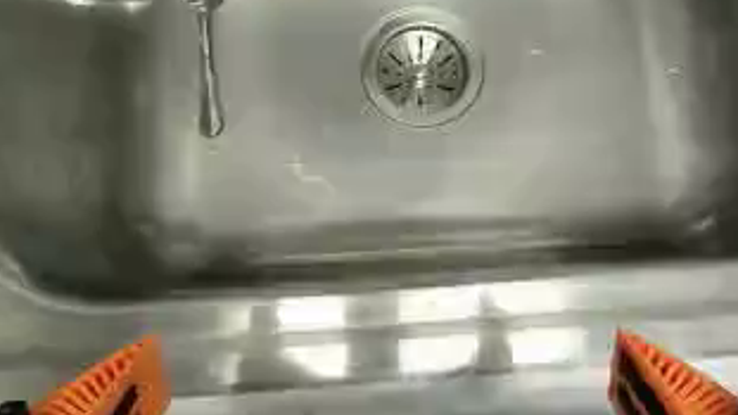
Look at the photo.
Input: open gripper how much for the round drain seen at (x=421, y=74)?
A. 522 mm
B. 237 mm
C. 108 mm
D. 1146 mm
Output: C.
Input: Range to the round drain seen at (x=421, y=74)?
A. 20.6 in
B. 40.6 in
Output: A.
